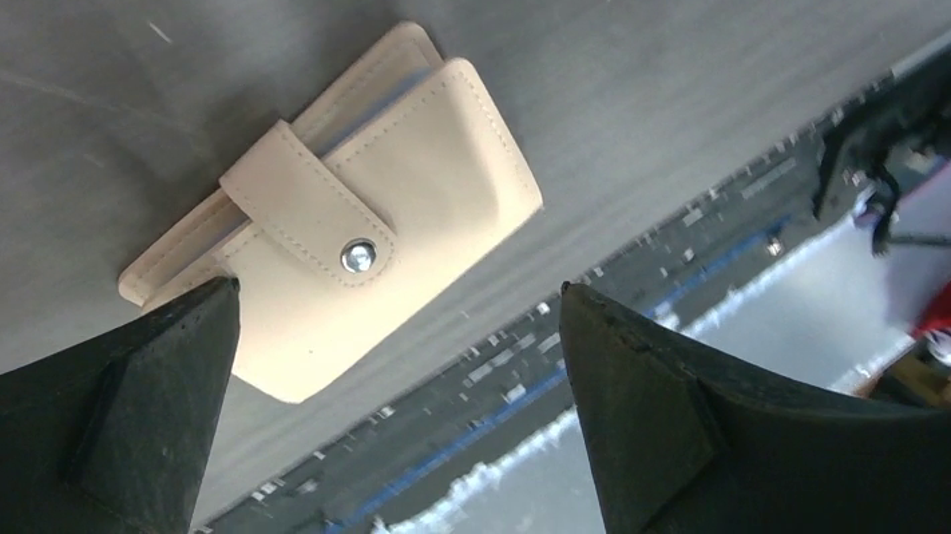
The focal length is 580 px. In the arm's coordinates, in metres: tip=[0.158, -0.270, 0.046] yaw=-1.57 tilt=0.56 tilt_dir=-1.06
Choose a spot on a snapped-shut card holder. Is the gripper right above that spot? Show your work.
Snapped-shut card holder: pixel (380, 189)
Going straight down, the gripper lands at: (378, 262)
Gap right in the picture ~ 0.003 m
Gap up in the picture ~ 0.021 m
Picture right, in the arm's axes = (cos(yaw), sin(yaw)) = (cos(-1.57), sin(-1.57)) = (0.001, -1.000)
Picture up, in the arm's axes = (-sin(yaw), cos(yaw)) = (1.000, 0.001)
Move = gap right * picture right + gap up * picture up = 0.003 * (0.001, -1.000) + 0.021 * (1.000, 0.001) = (0.021, -0.003) m
New position = tip + move = (0.158, -0.270) + (0.021, -0.003) = (0.179, -0.273) m
Distance to move = sqrt(0.021**2 + (-0.003)**2) = 0.021 m
Lined up (within 0.02 m)? 0.021 >= 0.02, so no
